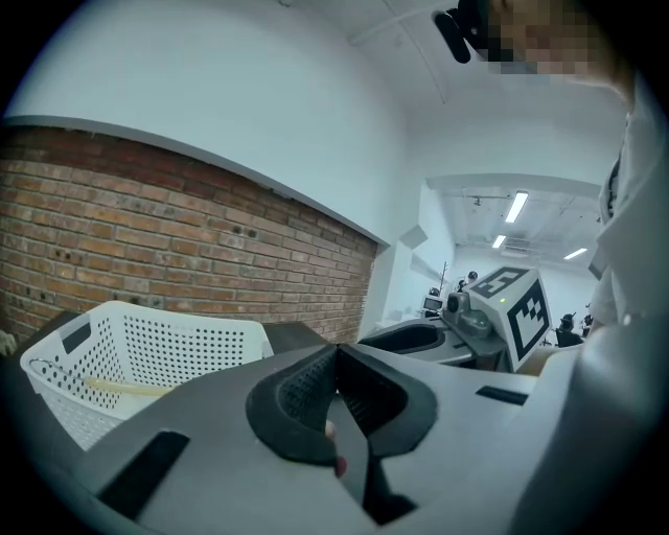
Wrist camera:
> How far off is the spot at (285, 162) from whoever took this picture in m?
0.591
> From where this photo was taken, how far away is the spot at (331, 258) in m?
1.041
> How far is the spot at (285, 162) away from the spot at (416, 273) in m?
2.386
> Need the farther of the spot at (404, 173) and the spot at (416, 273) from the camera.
spot at (416, 273)
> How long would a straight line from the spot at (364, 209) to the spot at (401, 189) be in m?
0.643
